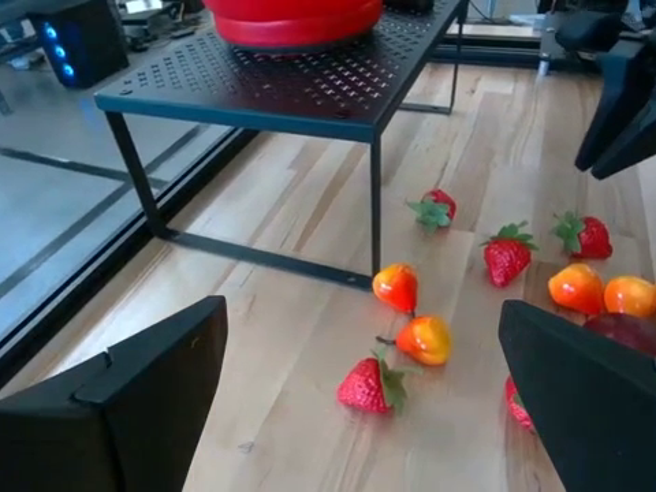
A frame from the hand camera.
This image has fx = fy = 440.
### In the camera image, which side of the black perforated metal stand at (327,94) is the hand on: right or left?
right

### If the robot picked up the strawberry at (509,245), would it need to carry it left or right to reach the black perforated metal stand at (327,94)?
left

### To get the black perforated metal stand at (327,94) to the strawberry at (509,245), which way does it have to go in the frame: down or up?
down

